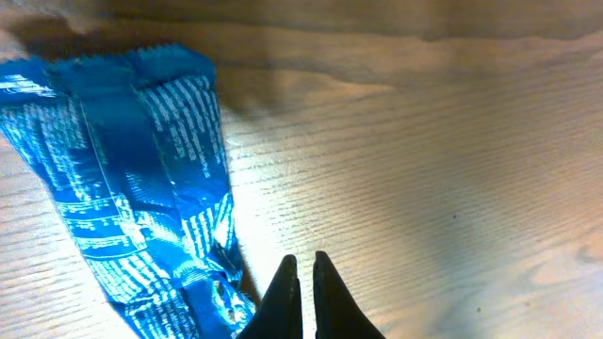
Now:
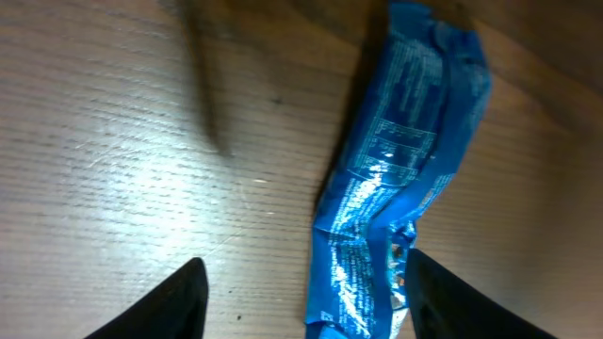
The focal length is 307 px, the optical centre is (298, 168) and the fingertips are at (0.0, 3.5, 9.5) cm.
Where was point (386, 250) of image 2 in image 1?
[210, 288]
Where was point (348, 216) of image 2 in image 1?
[124, 287]
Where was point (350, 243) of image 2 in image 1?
[156, 302]
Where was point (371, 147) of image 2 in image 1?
[73, 229]
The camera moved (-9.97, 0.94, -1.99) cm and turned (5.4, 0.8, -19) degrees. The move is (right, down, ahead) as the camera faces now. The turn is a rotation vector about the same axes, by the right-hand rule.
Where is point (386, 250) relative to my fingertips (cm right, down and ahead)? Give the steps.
In image 1: (210, 288)
Lens distortion: small
Without the rotation = (210, 288) rotated by (-5.4, -0.8, 19) degrees = (161, 285)
Parallax in x = 161 - 386 = -225 px
Pixels from centre = 161 - 298 = -137 px
Depth = (focal length × move right - pixels from centre × move ahead) / parallax = (307 × (-9.97) - (-137) × (-1.99)) / (-225) = (-3060.79 - 272.63) / (-225) = -3333.42 / (-225) = 14.8 cm
Right of the camera = (x - centre x) × depth / focal length = (386 - 298) × 14.8 / 307 = 4.2 cm
Down from the camera = (y - centre y) × depth / focal length = (250 - 168) × 14.8 / 307 = 4.0 cm
From the fingertips = (right, down, depth) - fingertips = (4.2, 4.0, 14.8) - (0.0, 3.5, 9.5) = (4.2, 0.5, 5.3) cm
Is that point where the fingertips would close? no
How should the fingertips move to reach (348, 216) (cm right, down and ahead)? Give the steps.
In image 1: (124, 287)
Lens distortion: small
Without the rotation = (124, 287) rotated by (-5.4, -0.8, 19) degrees = (77, 254)
Parallax in x = 77 - 348 = -271 px
Pixels from centre = 77 - 298 = -221 px
Depth = (focal length × move right - pixels from centre × move ahead) / parallax = (307 × (-9.97) - (-221) × (-1.99)) / (-271) = (-3060.79 - 439.79) / (-271) = -3500.58 / (-271) = 12.9 cm
Right of the camera = (x - centre x) × depth / focal length = (348 - 298) × 12.9 / 307 = 2.1 cm
Down from the camera = (y - centre y) × depth / focal length = (216 - 168) × 12.9 / 307 = 2.0 cm
From the fingertips = (right, down, depth) - fingertips = (2.1, 2.0, 12.9) - (0.0, 3.5, 9.5) = (2.1, -1.5, 3.4) cm
Is that point where the fingertips would close? no
